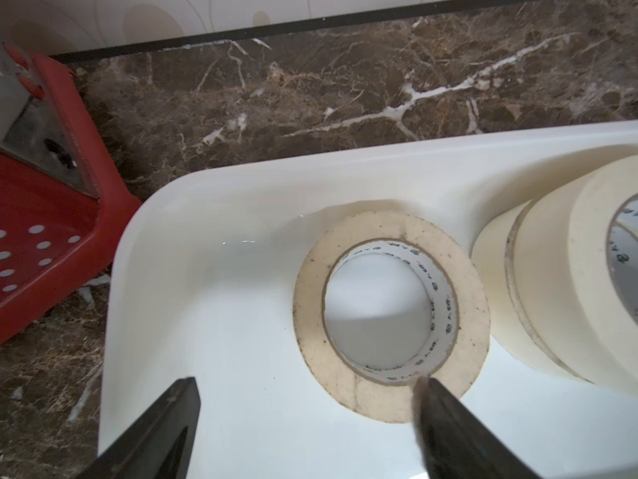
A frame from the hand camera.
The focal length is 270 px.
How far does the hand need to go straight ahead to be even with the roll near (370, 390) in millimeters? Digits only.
36
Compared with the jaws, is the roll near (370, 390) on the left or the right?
right
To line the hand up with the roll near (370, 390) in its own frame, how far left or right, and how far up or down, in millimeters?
right by 36, down by 50
